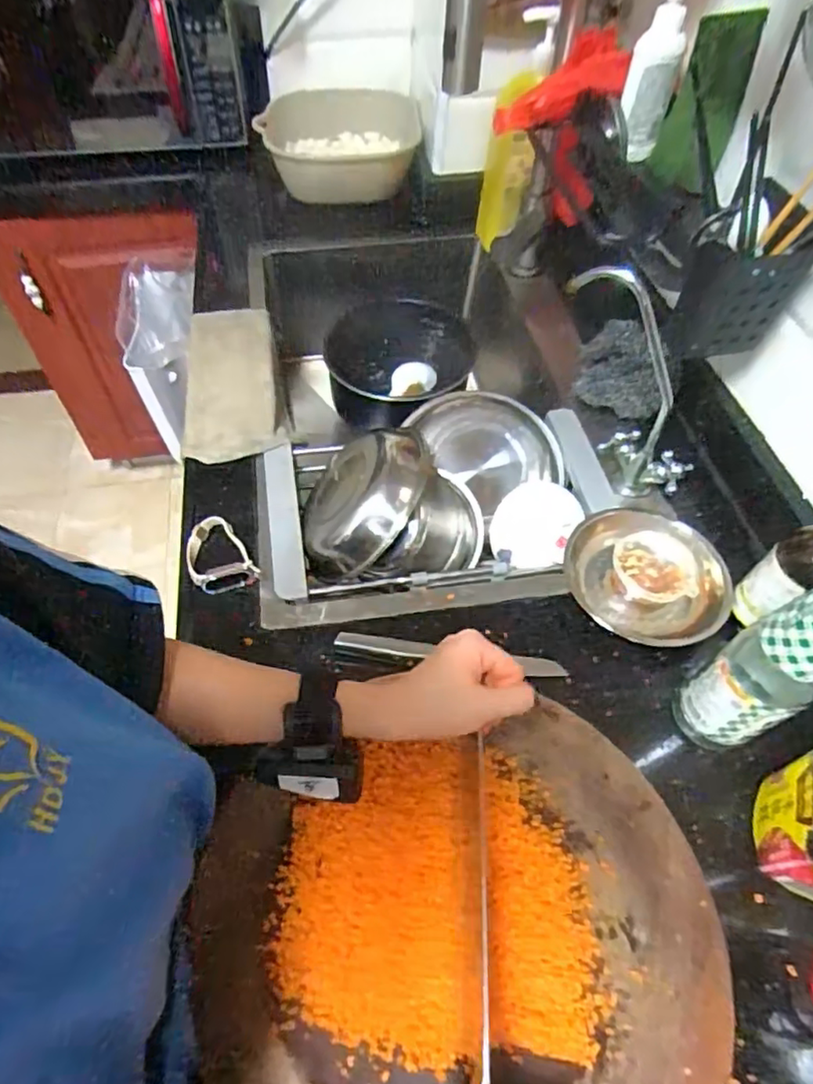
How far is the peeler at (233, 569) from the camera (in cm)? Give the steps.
Edge pixels: (216, 515), (216, 594)
Physical size ≈ 7.8 cm
Size in pixels = 594 - 515 = 79 px
Focal length ≈ 600 px
Distance = focal length · physical size / size in pixels = 600 · 7.8 / 79 = 59.2 cm
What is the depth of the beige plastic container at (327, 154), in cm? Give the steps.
Edge pixels: (254, 129), (422, 129)
Physical size ≈ 28.6 cm
Size in pixels = 422 - 254 = 168 px
Distance = focal length · physical size / size in pixels = 600 · 28.6 / 168 = 102.1 cm
